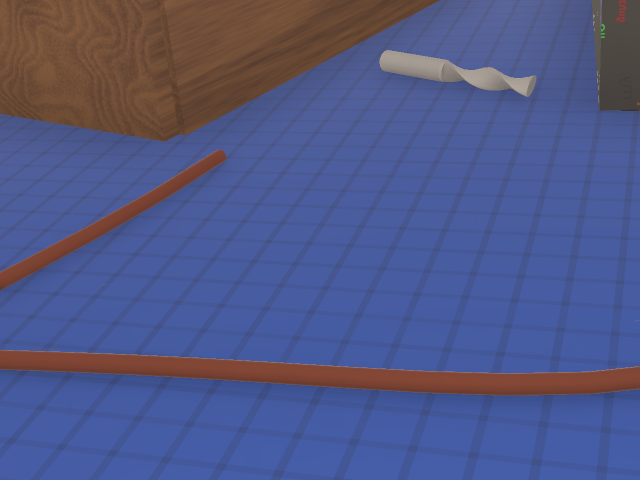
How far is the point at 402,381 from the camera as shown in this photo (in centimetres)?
24.0

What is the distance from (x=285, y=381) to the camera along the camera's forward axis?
9.78 inches

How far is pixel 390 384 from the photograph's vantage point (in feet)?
0.791

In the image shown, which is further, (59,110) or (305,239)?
(59,110)

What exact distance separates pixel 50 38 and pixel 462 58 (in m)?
0.181

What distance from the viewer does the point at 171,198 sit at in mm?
359

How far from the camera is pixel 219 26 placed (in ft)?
1.381

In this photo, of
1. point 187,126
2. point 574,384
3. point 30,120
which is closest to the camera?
point 574,384

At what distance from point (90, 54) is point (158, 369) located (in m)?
0.197

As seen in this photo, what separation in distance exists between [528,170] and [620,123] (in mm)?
54

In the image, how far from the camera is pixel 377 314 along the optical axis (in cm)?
27.6

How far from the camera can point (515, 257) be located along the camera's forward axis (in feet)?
0.974

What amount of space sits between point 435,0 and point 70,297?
33.2cm

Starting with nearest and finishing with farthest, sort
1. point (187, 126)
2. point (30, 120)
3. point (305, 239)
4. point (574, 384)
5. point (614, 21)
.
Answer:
point (574, 384), point (305, 239), point (614, 21), point (187, 126), point (30, 120)

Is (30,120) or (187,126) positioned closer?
(187,126)

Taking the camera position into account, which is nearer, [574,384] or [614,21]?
[574,384]

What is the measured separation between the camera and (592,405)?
0.232m

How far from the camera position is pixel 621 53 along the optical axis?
1.253 feet

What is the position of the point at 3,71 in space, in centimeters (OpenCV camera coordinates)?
(-13.7, -7.3, 45.0)

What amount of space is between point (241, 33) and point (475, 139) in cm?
11.5

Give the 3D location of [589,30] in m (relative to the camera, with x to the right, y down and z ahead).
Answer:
(0.127, -0.099, 0.491)

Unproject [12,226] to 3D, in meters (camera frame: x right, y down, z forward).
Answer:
(-0.104, -0.005, 0.351)
